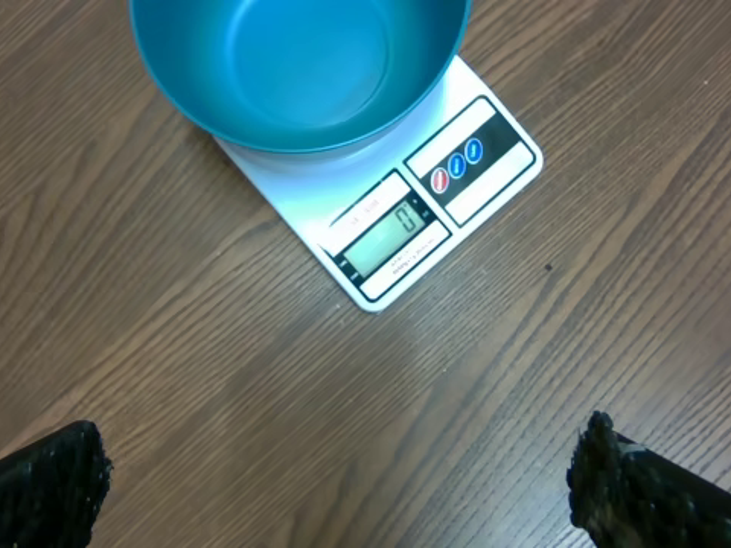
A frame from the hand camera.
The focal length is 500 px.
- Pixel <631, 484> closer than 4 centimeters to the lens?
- No.
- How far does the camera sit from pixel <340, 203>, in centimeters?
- About 31.2 centimeters.
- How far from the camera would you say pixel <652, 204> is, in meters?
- About 0.330 meters.
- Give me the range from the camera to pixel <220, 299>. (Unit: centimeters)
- About 32.9 centimeters.
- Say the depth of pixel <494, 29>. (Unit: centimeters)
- About 34.2 centimeters.
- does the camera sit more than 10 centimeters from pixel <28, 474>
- No.
